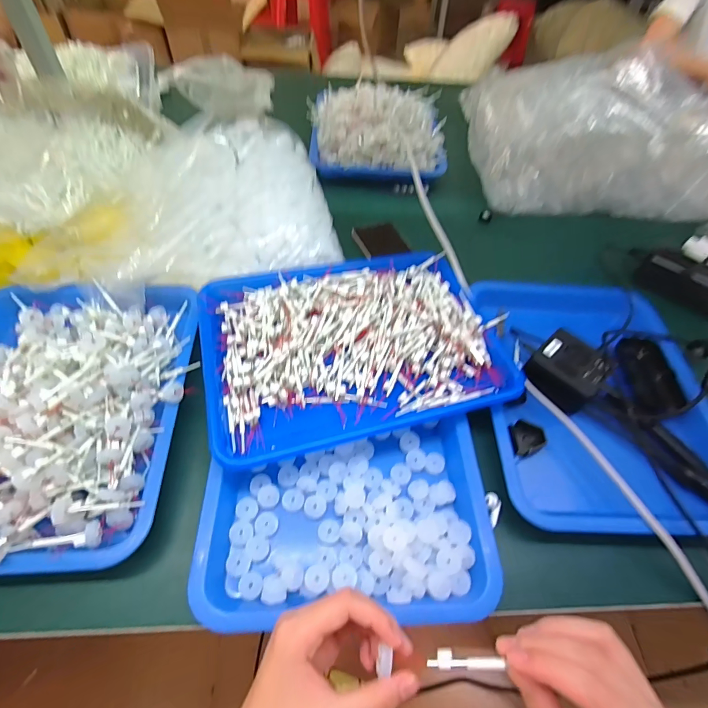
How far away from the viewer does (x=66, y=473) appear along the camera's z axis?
34.1cm

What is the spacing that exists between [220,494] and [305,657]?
0.552 ft

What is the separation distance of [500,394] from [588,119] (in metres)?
0.564

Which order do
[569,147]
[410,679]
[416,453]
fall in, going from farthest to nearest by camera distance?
[569,147] > [416,453] > [410,679]

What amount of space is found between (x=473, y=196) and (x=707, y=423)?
21.13 inches

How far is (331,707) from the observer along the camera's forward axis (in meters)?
0.228

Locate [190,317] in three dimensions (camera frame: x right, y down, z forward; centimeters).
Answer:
(-20.7, -4.6, 49.6)

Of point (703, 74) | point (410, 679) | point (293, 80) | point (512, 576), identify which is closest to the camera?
point (410, 679)

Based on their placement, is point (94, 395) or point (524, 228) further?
point (524, 228)

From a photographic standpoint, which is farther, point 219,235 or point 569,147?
point 569,147

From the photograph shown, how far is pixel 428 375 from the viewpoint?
1.439ft

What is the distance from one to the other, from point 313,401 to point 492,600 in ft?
0.779

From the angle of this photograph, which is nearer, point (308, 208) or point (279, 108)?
point (308, 208)

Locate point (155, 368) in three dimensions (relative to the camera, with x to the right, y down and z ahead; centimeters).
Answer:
(-22.1, 1.6, 43.6)

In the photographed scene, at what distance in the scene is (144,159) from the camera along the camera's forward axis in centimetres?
56.3

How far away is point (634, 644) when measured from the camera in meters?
0.980

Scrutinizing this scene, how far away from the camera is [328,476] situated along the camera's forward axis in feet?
1.309

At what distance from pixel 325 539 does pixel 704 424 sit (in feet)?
1.457

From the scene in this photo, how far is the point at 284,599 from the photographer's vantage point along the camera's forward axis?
0.331 metres

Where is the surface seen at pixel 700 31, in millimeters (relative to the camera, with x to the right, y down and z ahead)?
(948, -883, 1071)

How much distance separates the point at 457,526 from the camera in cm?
37.2

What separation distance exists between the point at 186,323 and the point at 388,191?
0.455 m

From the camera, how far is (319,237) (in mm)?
525
